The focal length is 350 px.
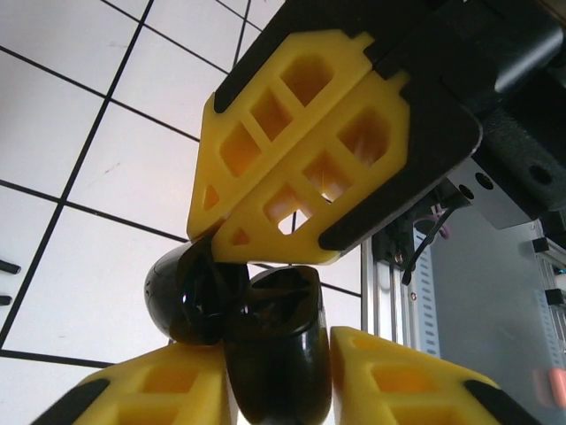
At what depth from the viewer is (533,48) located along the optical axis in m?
0.062

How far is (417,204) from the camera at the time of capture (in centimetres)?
43.5

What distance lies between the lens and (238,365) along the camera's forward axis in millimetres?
66

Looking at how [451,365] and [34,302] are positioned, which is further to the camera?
[34,302]

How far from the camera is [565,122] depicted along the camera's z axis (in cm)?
7.9

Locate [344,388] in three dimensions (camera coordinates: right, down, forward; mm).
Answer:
(12, 33, 66)

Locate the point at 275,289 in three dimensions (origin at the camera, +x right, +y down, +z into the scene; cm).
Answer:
(-0.1, 1.8, 8.5)

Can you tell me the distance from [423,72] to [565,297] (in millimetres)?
865

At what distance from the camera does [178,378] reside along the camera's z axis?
6.6 cm

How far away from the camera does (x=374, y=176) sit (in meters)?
0.072

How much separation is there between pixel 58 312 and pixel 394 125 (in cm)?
24.0

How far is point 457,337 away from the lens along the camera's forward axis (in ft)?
1.536

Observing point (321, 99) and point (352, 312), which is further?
point (352, 312)

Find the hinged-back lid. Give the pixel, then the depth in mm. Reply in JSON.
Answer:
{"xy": [187, 297], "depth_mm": 73}

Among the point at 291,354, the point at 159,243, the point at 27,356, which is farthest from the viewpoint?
the point at 159,243

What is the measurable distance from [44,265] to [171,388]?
0.210m

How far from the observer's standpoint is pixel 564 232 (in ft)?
2.436
